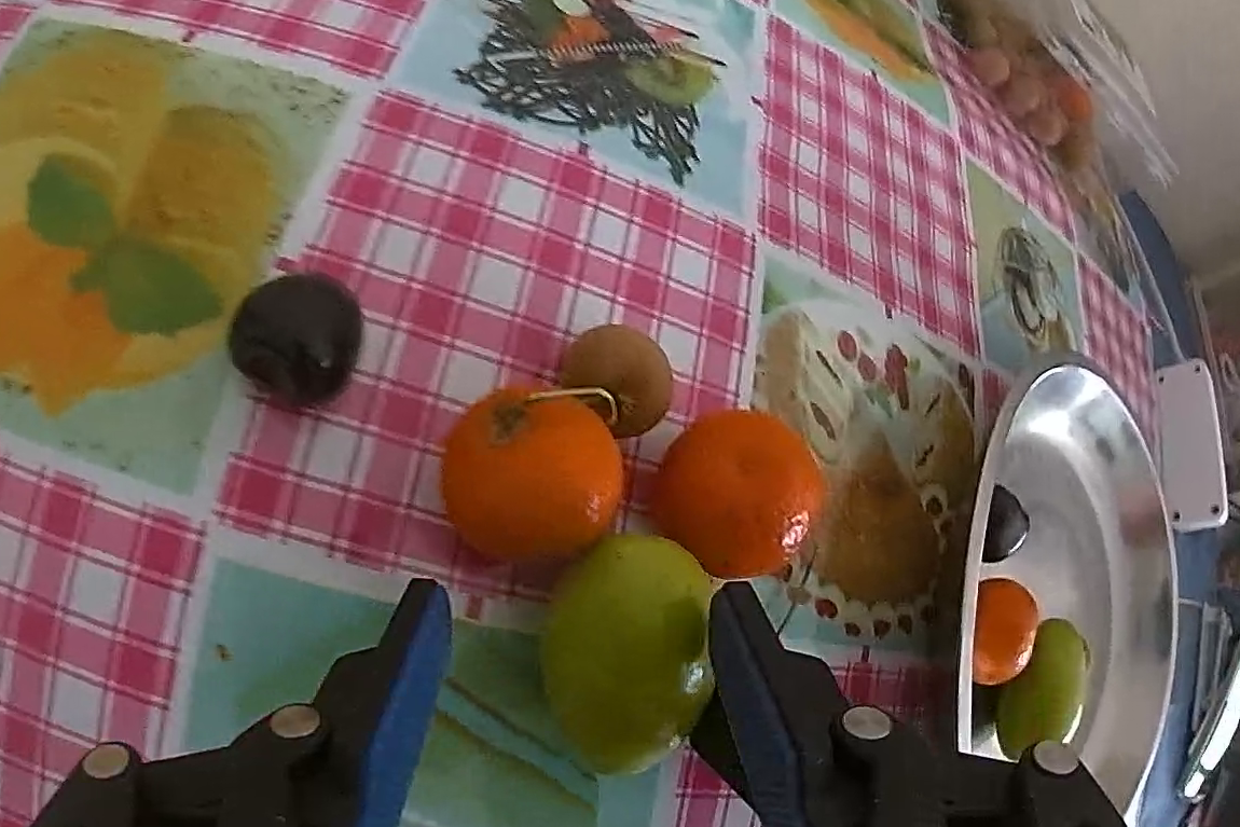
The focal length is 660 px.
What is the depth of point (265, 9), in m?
0.154
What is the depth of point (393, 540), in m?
0.140
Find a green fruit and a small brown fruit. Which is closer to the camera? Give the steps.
Green fruit: pixel (628, 655), depth ~ 12.2 cm
Small brown fruit: pixel (617, 363), depth ~ 14.7 cm
Depths: 12.2 < 14.7
Answer: green fruit
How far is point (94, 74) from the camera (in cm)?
13.0
